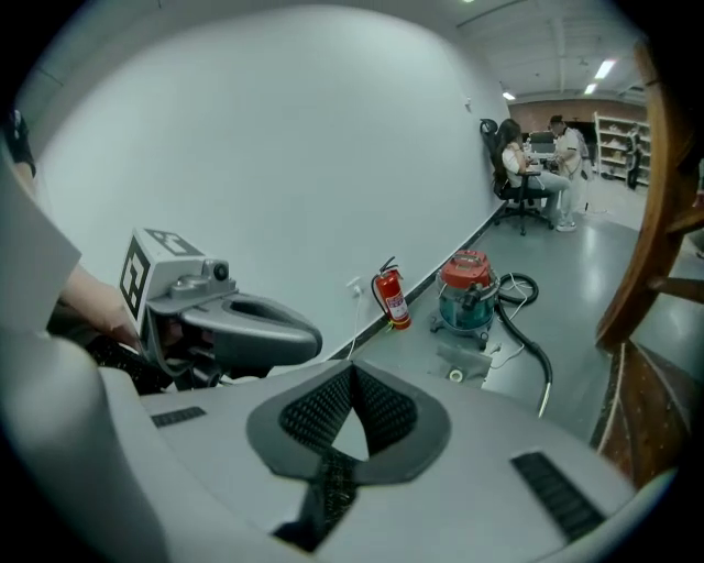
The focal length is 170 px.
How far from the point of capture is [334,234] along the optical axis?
2.589ft

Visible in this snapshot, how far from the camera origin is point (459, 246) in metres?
1.312

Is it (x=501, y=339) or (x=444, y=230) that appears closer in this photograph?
(x=501, y=339)

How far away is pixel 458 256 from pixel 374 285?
18.22 inches

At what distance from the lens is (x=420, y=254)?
1103 mm

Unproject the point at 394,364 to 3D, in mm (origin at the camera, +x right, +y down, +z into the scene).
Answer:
(239, 497, 878)

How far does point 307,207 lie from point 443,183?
99.7cm

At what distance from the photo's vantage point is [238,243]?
603 millimetres

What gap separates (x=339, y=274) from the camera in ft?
2.836

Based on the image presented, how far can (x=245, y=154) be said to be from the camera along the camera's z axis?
1.639ft

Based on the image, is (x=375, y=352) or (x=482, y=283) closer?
(x=482, y=283)

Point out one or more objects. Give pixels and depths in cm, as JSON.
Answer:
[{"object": "vacuum cleaner", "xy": [470, 293], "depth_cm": 59.1}]

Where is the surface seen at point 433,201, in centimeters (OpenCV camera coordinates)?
(56.2, -53.7, 102.2)

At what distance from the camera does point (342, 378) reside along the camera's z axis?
94mm

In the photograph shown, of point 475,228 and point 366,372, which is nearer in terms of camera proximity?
point 366,372

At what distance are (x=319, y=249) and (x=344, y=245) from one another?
13.4 centimetres

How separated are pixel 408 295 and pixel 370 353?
491 mm

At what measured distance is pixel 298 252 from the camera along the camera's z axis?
2.411 ft
